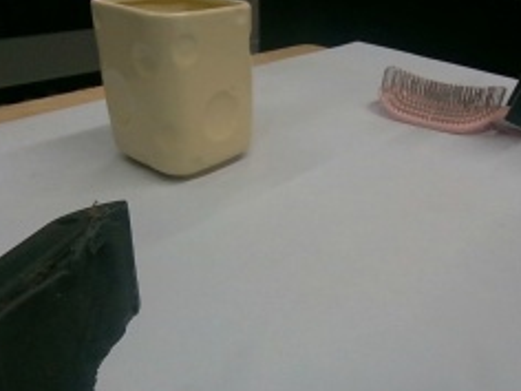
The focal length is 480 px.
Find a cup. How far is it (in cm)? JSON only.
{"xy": [173, 34], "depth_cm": 27.8}
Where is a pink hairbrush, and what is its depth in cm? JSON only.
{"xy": [431, 104], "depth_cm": 46.7}
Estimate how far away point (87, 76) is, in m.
1.763
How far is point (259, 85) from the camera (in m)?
0.529
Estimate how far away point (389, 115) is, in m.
0.473
